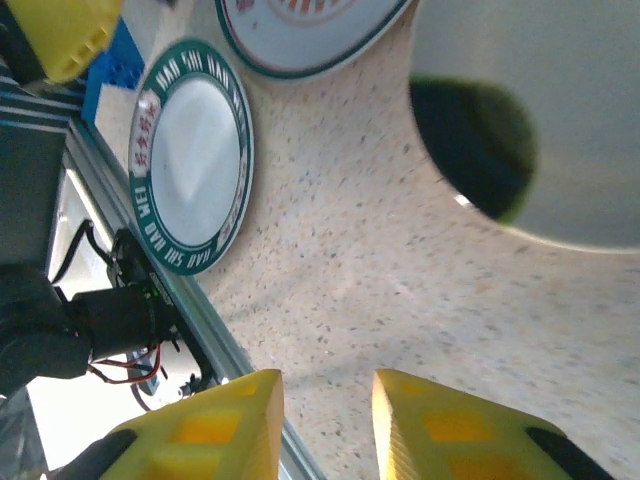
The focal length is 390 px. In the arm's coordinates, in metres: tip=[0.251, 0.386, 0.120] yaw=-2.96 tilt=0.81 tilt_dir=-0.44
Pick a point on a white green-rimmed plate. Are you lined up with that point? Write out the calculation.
White green-rimmed plate: at (192, 130)
Going straight down, the gripper lands at: (485, 313)
Gap right in the image: about -0.231 m
Gap up in the image: about 0.123 m
Image right, in the arm's axes = (cos(yaw), sin(yaw)) = (cos(-2.96), sin(-2.96)) = (-0.984, -0.181)
Image up, in the arm's axes = (-sin(yaw), cos(yaw)) = (0.181, -0.984)
Move = gap right * image right + gap up * image up = -0.231 * (-0.984, -0.181) + 0.123 * (0.181, -0.984) = (0.250, -0.079) m
Target = tip + move = (0.251, 0.386) + (0.250, -0.079) = (0.501, 0.307) m
Length of the move = sqrt(0.250^2 + (-0.079)^2) = 0.262 m
Lined up (within 0.02 m)? 0.262 >= 0.02, so no
